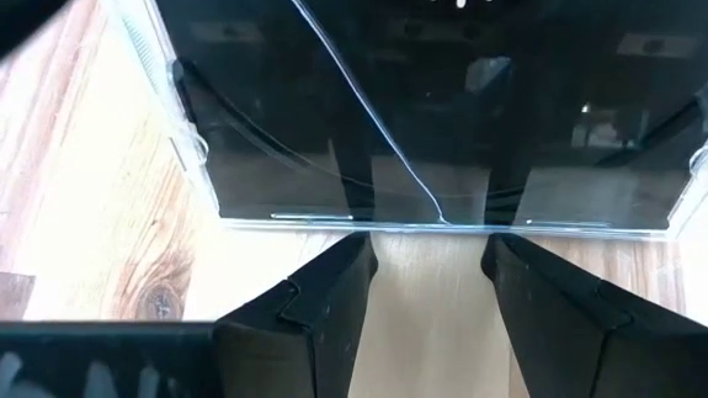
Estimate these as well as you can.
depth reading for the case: 3 inches
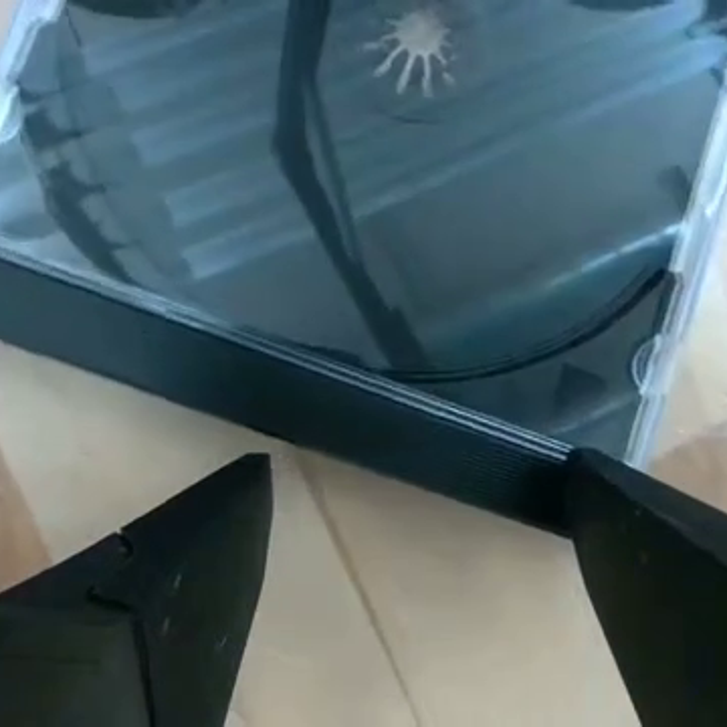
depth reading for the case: 4 inches
